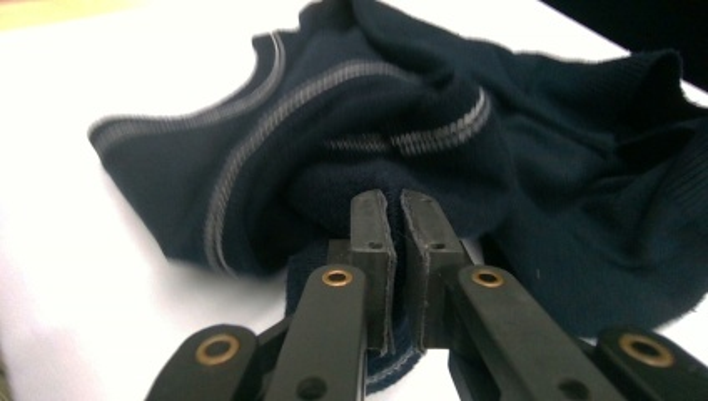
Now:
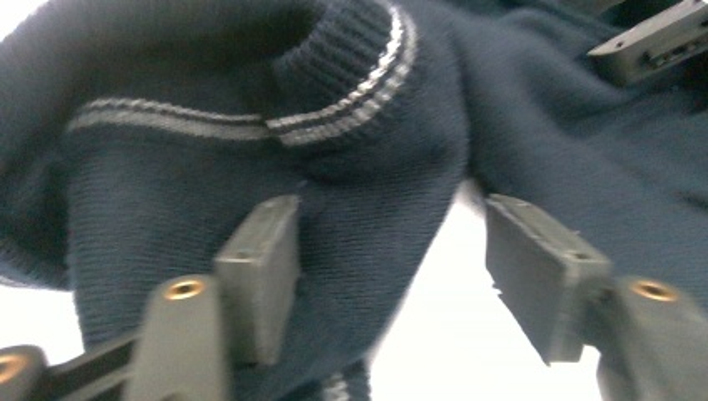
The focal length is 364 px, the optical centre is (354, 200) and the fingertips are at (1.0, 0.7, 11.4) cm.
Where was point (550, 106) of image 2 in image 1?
[532, 193]
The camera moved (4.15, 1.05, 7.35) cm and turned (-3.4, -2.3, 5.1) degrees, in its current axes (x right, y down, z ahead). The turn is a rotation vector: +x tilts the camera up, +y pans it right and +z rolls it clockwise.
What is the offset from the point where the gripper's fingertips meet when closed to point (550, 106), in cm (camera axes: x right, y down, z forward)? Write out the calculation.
Same point in image 1: (532, 193)
Lens distortion: small
With the camera's turn undone = (532, 193) rotated by (3.4, 2.3, -5.1) degrees = (549, 154)
Shift in y = 154 - 106 = 48 px
Pixels from centre = 154 - 200 = -46 px
Depth = (focal length · move down - pixels from centre · move ahead) / shift = (364 · 1.05 - (-46) · 7.35) / 48 = (382.2 - (-338.1)) / 48 = 720.3 / 48 = 15.0 cm
Right of the camera = (x - centre x) · depth / focal length = (550 - 354) · 15.0 / 364 = 8.1 cm
Down from the camera = (y - centre y) · depth / focal length = (106 - 200) · 15.0 / 364 = -3.9 cm
Offset = (right, down, depth) - fingertips = (8.1, -3.9, 15.0) - (1.0, 0.7, 11.4) = (7.1, -4.6, 3.6) cm
Between the fingers? no
